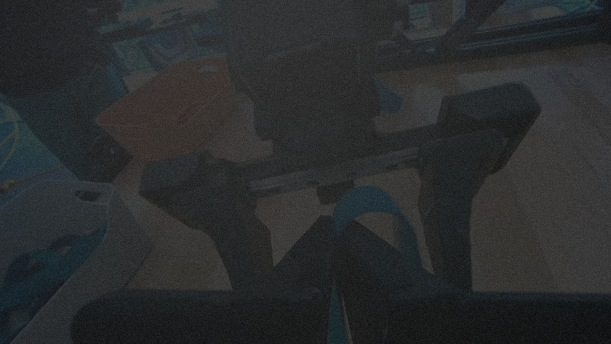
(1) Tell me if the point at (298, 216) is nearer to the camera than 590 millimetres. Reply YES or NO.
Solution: YES
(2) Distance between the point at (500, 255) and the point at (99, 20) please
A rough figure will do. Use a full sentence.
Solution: The distance of the point at (500, 255) from the point at (99, 20) is about 2651 millimetres.
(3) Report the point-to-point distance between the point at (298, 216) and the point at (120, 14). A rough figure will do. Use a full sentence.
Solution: Between the point at (298, 216) and the point at (120, 14), the distance is 2500 millimetres.
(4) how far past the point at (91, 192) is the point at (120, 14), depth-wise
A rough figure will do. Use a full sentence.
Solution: The extra depth of the point at (120, 14) over the point at (91, 192) is 1778 millimetres.
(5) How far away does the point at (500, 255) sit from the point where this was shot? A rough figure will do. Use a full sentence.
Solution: The range from the camera to the point at (500, 255) is 239 millimetres.
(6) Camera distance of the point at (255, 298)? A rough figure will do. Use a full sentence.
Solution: The point at (255, 298) lies at roughly 34 millimetres from the camera.
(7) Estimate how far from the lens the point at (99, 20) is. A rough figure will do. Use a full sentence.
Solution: The camera sees the point at (99, 20) at a depth of 2070 millimetres.
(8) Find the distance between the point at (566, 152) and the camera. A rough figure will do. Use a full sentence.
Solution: From the viewpoint of this photo, the point at (566, 152) is 299 millimetres away.
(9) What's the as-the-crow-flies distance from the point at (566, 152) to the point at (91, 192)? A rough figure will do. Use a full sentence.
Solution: Measured in 3D, the distance from the point at (566, 152) to the point at (91, 192) is 500 millimetres.
